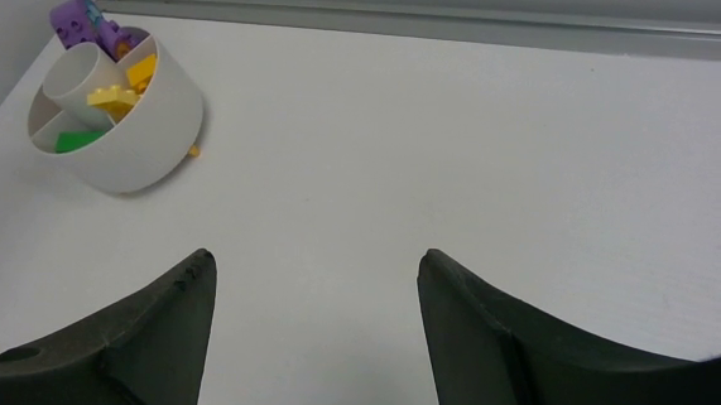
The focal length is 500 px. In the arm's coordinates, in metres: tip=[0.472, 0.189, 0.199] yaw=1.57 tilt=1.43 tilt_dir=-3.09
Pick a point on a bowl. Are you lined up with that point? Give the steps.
Bowl: at (147, 150)
Spot straight below the gripper: (434, 388)
Offset right in the image ≈ -0.217 m
Offset up in the image ≈ 0.208 m
Image right, in the arm's axes = (cos(yaw), sin(yaw)) = (cos(1.57), sin(1.57)) = (0.001, 1.000)
Image up, in the arm's axes = (-sin(yaw), cos(yaw)) = (-1.000, 0.001)
Move = offset right · image right + offset up · image up = -0.217 · (0.001, 1.000) + 0.208 · (-1.000, 0.001) = (-0.208, -0.217) m
New position = tip + move = (0.472, 0.189) + (-0.208, -0.217) = (0.264, -0.028) m
Length of the move = √((-0.208)² + (-0.217)²) = 0.301 m
Lined up (within 0.02 m)? 0.301 ≥ 0.02, so no
